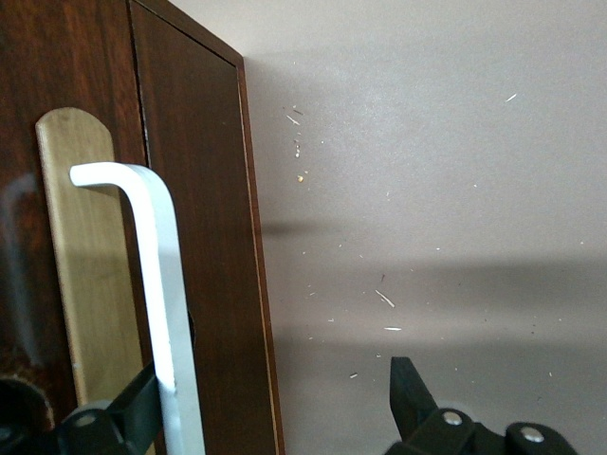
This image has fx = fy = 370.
| depth reading for point (x=489, y=37) | 0.219 m |
| camera depth of the handle located at (x=160, y=284) | 0.123 m |
| point (x=571, y=330) z-depth | 0.225 m |
| depth to point (x=316, y=440) | 0.287 m |
| sensor-to-point (x=47, y=254) distance | 0.121 m |
